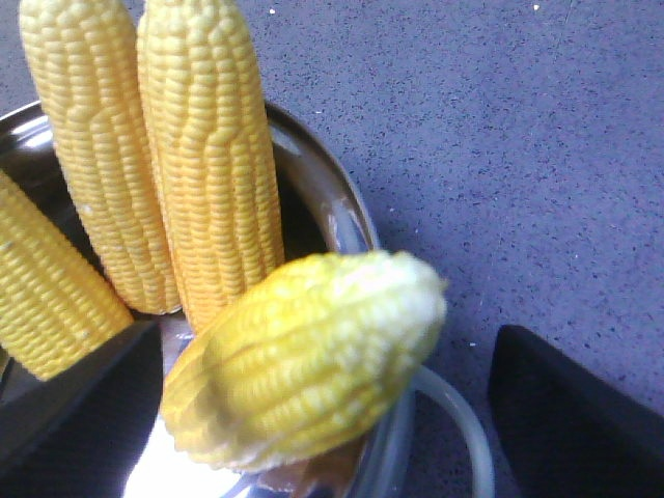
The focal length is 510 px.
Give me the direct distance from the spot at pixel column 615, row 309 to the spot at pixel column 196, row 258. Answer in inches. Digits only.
9.3
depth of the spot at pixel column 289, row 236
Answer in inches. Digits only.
9.2
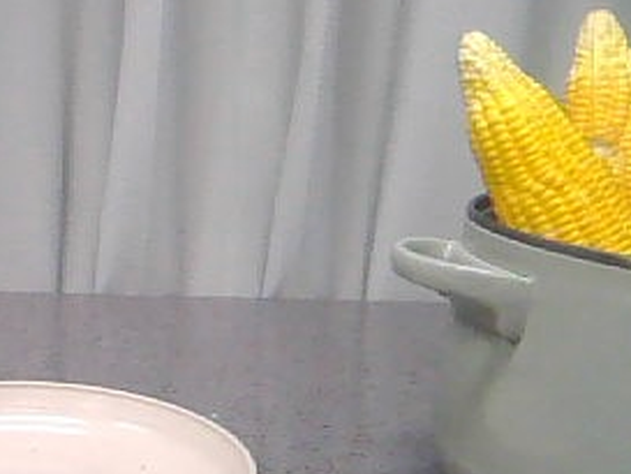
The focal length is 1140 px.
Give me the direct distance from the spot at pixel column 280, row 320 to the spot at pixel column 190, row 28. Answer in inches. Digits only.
8.9
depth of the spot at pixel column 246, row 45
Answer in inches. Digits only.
34.3
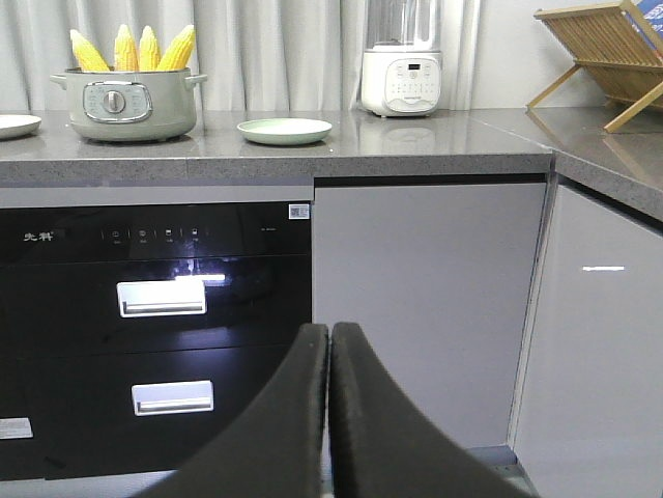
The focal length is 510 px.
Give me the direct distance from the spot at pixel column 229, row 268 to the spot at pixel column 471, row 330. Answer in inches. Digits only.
21.2
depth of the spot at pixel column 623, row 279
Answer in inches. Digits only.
32.6
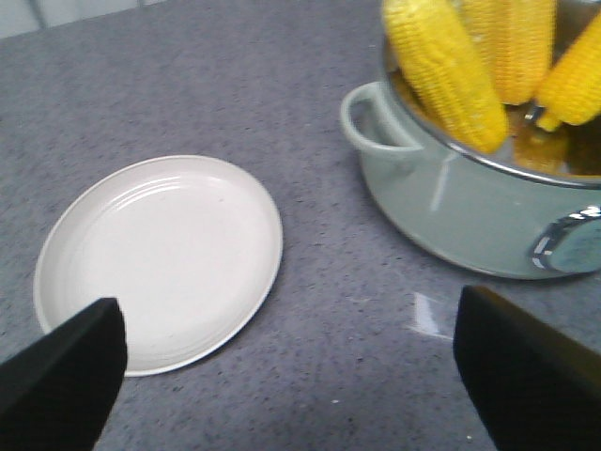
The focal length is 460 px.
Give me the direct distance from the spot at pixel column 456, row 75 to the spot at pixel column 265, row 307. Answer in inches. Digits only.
8.9
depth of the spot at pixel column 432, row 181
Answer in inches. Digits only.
12.4
